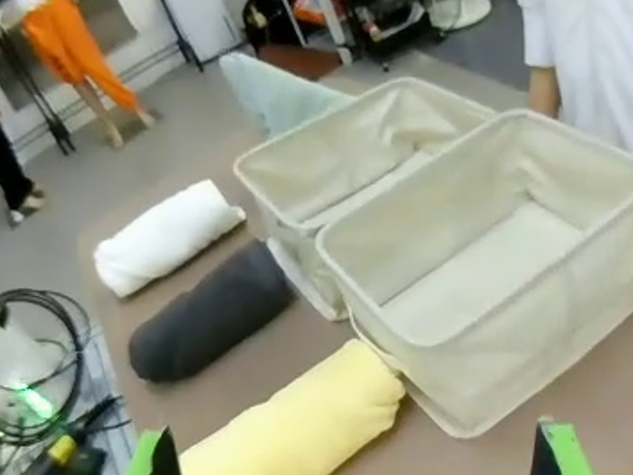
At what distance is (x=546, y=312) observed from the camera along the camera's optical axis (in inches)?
20.17

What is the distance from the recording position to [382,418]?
22.69 inches

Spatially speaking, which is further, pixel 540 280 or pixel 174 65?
pixel 174 65

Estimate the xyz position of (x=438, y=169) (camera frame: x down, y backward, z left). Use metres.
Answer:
(-0.073, -0.684, -0.129)

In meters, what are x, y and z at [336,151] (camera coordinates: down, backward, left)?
(-0.117, -0.881, -0.026)

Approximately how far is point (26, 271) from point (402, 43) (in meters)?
2.22

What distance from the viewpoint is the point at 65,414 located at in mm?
971

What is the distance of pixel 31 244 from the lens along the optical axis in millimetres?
3146

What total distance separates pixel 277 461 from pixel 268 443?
0.02m

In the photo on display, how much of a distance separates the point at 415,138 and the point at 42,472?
2.460ft

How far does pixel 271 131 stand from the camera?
1006 millimetres

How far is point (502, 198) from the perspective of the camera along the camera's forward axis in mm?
745

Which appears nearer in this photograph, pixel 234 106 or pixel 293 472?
pixel 293 472

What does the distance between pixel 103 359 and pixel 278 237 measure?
0.46 meters

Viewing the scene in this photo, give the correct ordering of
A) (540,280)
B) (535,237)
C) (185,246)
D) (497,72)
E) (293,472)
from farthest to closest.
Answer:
(497,72)
(185,246)
(535,237)
(293,472)
(540,280)

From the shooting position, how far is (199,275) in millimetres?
912

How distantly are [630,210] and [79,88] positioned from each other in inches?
135.85

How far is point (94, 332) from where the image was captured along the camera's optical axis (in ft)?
3.68

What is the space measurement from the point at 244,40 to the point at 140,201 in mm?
3286

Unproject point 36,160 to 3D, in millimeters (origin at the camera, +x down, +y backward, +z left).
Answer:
(-513, -4052, 1865)

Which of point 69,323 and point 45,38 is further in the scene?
point 45,38

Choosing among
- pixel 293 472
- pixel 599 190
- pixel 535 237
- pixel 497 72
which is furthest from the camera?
pixel 497 72

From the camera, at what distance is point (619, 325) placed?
57.9cm
